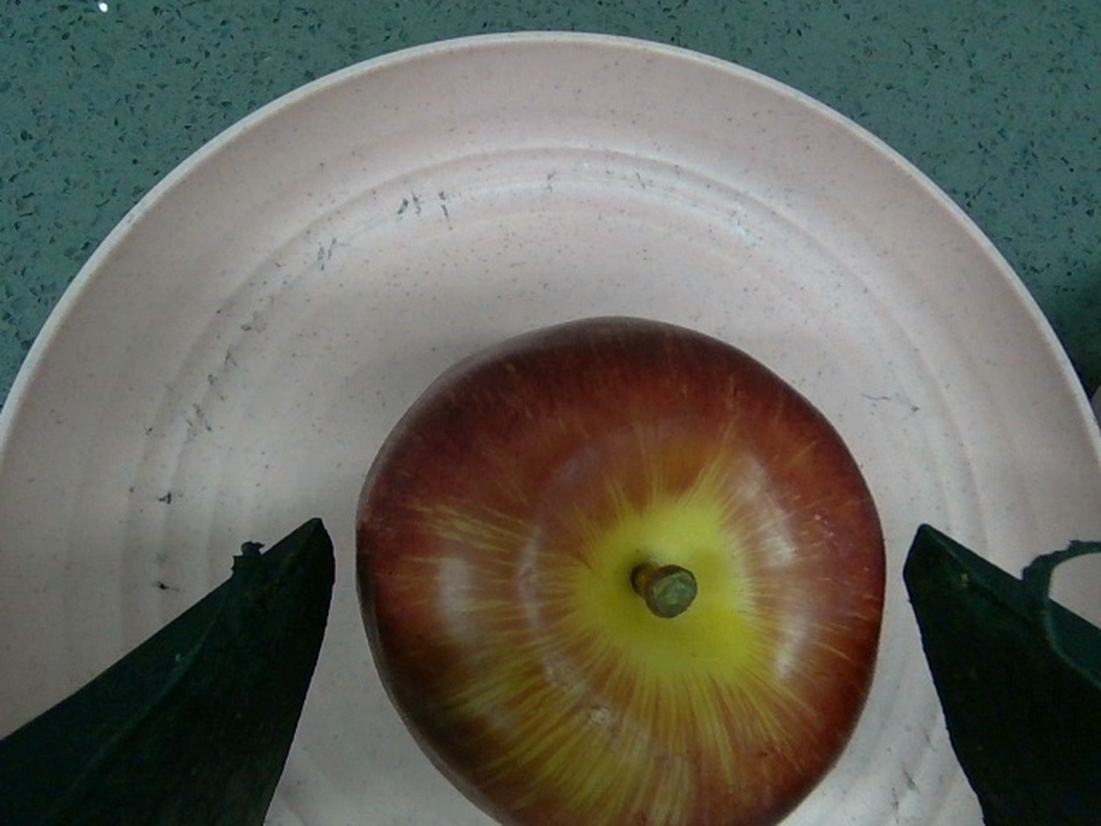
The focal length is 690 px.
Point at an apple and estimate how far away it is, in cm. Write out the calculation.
Position in the image: (621, 537)
Opposite edges: (358, 572), (883, 572)
Span in the image = 883 - 358 = 525 px
Physical span ≈ 6.7 cm
Depth = focal length · physical span / span in the image = 690 · 6.7 / 525 = 8.8 cm
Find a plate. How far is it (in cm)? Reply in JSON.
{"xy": [453, 197], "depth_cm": 15.9}
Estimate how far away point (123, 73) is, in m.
0.172
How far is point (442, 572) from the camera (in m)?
0.080
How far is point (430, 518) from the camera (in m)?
0.082
